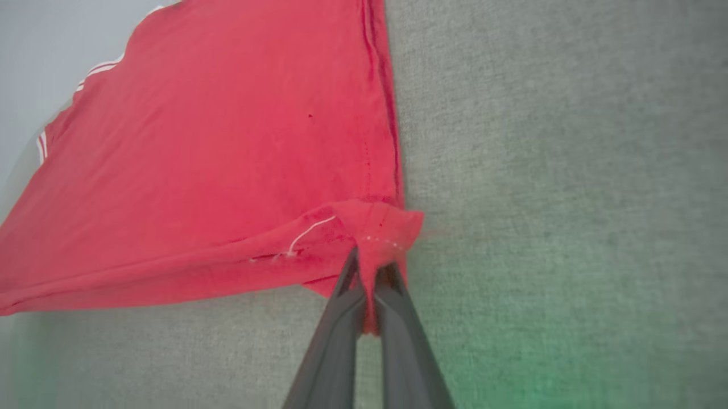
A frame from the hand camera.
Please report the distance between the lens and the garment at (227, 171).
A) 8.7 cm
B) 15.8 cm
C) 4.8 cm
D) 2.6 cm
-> B
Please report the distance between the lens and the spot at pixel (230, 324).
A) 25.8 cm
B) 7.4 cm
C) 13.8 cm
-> C
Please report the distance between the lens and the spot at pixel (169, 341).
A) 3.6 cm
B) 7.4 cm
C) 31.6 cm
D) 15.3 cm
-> D
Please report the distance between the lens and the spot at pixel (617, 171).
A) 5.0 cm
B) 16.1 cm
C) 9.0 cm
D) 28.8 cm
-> C
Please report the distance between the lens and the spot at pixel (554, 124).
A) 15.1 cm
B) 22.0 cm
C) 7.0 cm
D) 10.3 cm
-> D
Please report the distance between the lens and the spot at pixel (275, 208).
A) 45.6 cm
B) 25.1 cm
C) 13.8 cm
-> C
